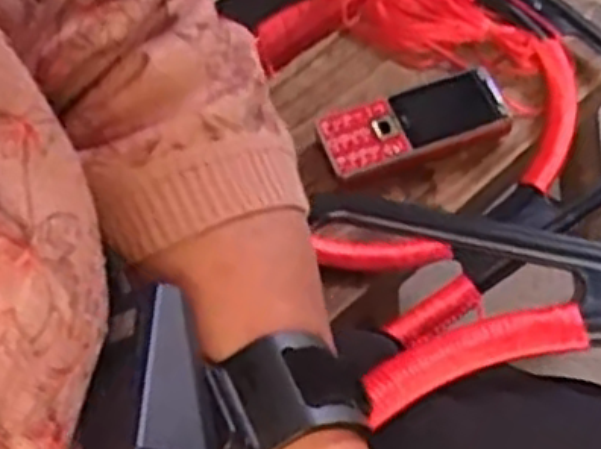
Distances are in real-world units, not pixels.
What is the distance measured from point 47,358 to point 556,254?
229 millimetres

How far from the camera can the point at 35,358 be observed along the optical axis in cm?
22.8

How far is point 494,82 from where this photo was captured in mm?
691

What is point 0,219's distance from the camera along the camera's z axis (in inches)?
9.10

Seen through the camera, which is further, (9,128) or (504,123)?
(504,123)

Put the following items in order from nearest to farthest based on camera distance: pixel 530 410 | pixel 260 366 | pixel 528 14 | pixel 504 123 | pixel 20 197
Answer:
pixel 20 197, pixel 260 366, pixel 530 410, pixel 504 123, pixel 528 14

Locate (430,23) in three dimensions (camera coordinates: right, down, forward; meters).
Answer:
(0.100, -0.154, 0.744)

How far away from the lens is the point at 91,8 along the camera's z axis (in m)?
0.323

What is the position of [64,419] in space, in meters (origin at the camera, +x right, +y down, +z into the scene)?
(-0.058, 0.048, 0.238)

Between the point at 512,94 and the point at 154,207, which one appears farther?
the point at 512,94

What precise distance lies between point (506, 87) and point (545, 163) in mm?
80

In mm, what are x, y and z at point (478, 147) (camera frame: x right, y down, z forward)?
(128, -55, 690)

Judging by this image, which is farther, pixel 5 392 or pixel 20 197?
pixel 20 197

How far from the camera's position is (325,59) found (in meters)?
0.763

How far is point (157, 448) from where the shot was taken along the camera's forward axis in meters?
0.245

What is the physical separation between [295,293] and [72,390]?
93 mm

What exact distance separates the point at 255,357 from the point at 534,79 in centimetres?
47.8

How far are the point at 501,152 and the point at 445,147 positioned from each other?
0.043m

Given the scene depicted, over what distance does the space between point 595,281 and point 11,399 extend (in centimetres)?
24.4

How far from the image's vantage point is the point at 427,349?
36.1 cm

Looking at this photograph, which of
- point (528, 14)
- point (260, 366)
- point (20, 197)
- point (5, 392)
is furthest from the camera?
point (528, 14)

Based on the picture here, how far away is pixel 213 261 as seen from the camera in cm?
30.9

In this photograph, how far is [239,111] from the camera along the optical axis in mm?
333
